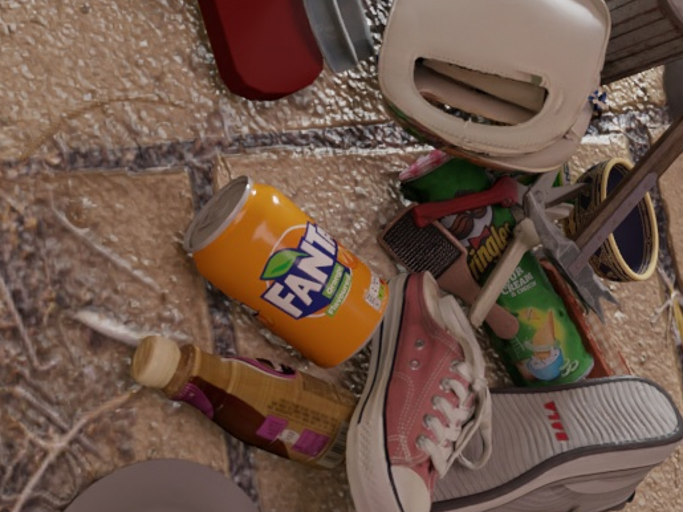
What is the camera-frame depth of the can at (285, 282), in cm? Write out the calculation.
Edges: (204, 204), (368, 342)
Actual span parallel to the image plane ≈ 15.5 cm
Span in the image = √((368 − 204)² + (342 − 204)²) = 214 px
Focal length ≈ 1220 px
Depth = focal length × actual span / span in the image = 1220 × 15.5 / 214 = 88.4 cm
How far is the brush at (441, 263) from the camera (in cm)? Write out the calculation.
Edges: (382, 230), (519, 328)
Actual span parallel to the image plane ≈ 13.5 cm
Span in the image = √((519 − 382)² + (328 − 230)²) = 168 px
Depth = focal length × actual span / span in the image = 1220 × 13.5 / 168 = 98.0 cm
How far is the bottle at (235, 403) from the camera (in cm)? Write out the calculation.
Edges: (132, 356), (344, 433)
Actual span parallel to the image plane ≈ 15.6 cm
Span in the image = √((344 − 132)² + (433 − 356)²) = 226 px
Depth = focal length × actual span / span in the image = 1220 × 15.6 / 226 = 84.2 cm
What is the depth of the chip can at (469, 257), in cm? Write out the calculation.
Edges: (400, 172), (594, 371)
Actual span parallel to the image plane ≈ 23.2 cm
Span in the image = √((594 − 400)² + (371 − 172)²) = 278 px
Depth = focal length × actual span / span in the image = 1220 × 23.2 / 278 = 101.8 cm
